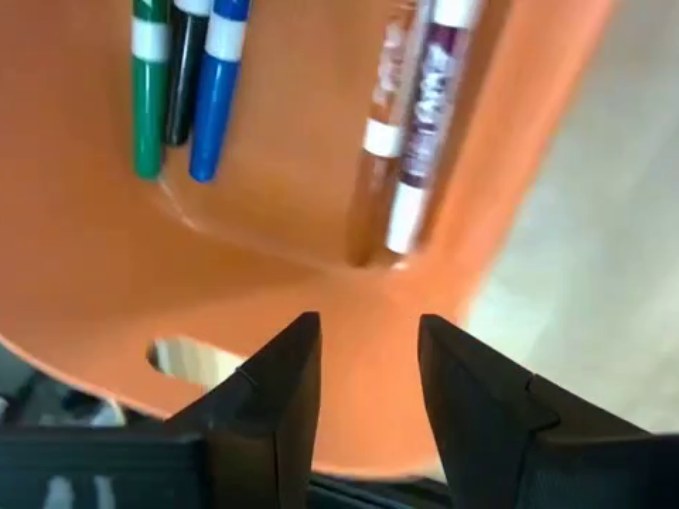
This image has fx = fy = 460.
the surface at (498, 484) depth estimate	68 millimeters
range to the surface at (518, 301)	175 millimeters
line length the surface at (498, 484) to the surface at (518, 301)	117 millimeters
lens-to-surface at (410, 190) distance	150 millimeters
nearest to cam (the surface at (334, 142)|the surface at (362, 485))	the surface at (334, 142)
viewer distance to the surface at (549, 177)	145 millimeters
